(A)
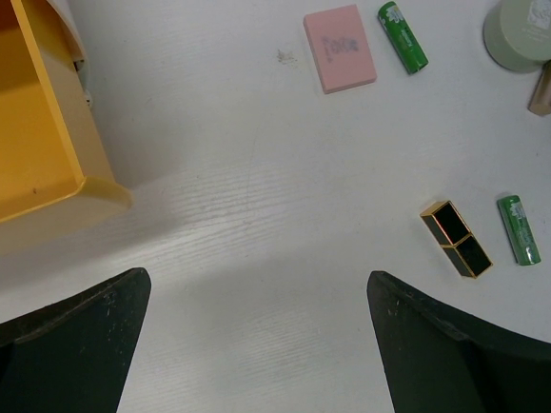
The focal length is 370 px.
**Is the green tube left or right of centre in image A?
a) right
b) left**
a

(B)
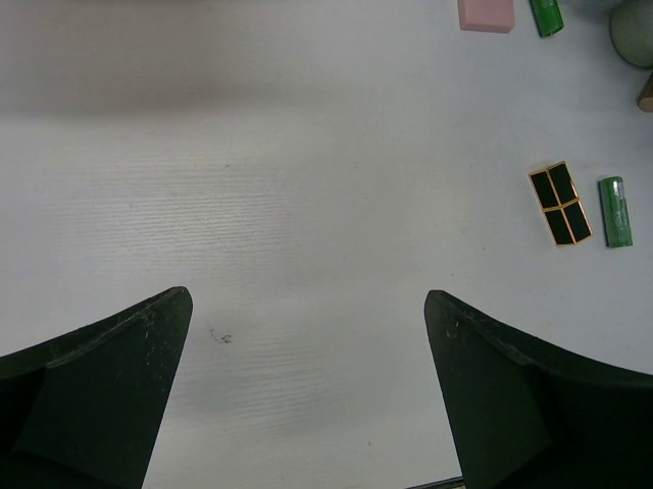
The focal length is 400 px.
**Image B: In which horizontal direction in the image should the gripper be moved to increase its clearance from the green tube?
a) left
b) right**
a

